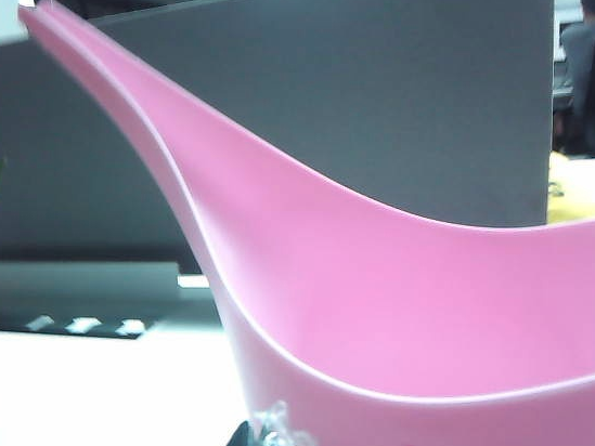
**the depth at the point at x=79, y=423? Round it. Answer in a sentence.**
Measured from the camera, the point at x=79, y=423 is 40 centimetres away.

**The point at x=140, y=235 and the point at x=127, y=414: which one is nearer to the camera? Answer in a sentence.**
Between the point at x=140, y=235 and the point at x=127, y=414, the one that comes first in depth is the point at x=127, y=414.

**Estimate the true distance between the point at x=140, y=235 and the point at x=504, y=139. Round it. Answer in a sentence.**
The direct distance between the point at x=140, y=235 and the point at x=504, y=139 works out to 45 centimetres.

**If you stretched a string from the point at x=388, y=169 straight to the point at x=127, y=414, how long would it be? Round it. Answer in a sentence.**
Measured in 3D, the distance from the point at x=388, y=169 to the point at x=127, y=414 is 32 centimetres.

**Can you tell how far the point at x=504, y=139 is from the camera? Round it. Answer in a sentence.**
The camera is separated from the point at x=504, y=139 by 44 centimetres.

